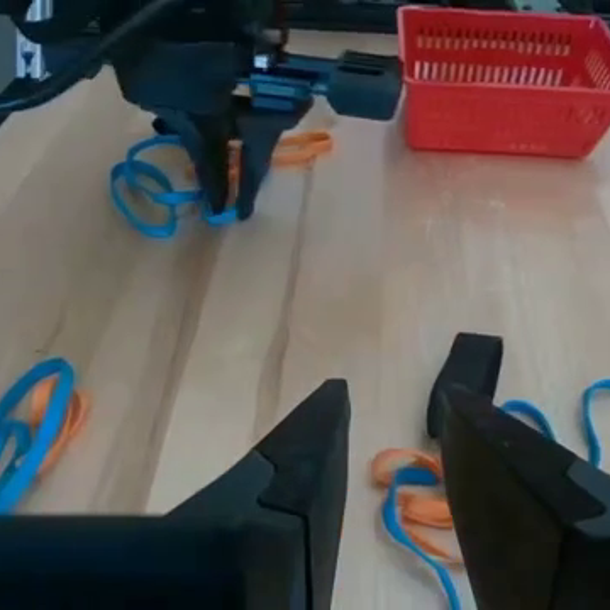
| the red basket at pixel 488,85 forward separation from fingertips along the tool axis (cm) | 27 |
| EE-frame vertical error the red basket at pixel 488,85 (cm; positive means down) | -6 |
